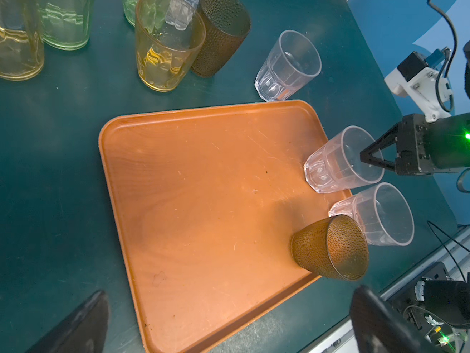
Exercise: find the lateral displacement from the fingertips to the orange tray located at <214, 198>.
18 mm left
Please estimate how far the orange tray lies ahead of the gripper tips along its pointing axis.
a. 116 mm
b. 648 mm
c. 206 mm
d. 365 mm
c. 206 mm
How far should the end effector advance along its axis to be level with the amber tumbler located at <328, 246>?
a. 152 mm
b. 248 mm
c. 94 mm
d. 402 mm
a. 152 mm
does the gripper need to shift right to line up with the amber tumbler located at <328, 246>
a. Yes
b. No
a. Yes
